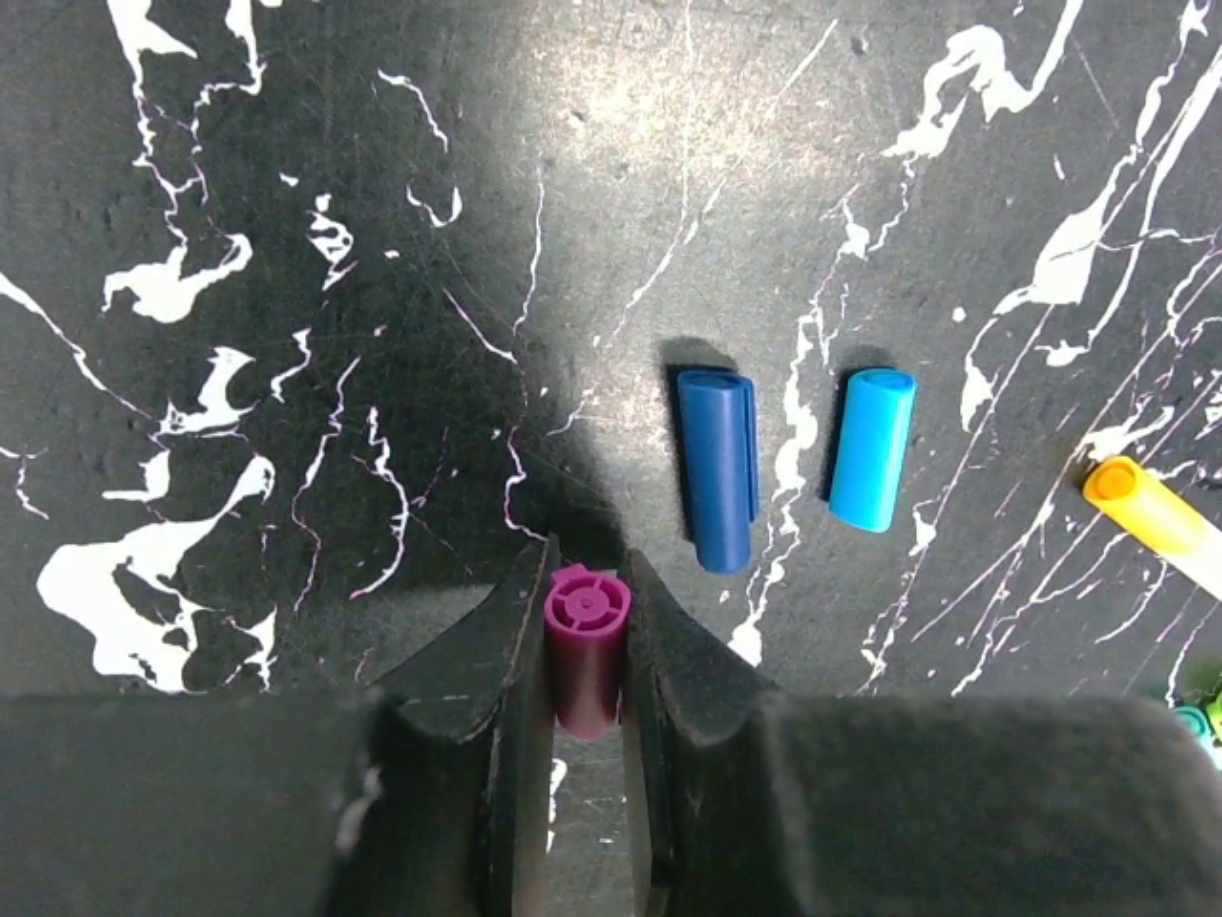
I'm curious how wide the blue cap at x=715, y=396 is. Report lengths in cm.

Something like 1.3 cm.

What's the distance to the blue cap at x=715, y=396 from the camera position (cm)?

12.8 cm, roughly.

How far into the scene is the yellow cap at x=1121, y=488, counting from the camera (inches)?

6.4 in from the camera.

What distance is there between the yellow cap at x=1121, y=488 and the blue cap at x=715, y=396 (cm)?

Close to 10.2 cm.

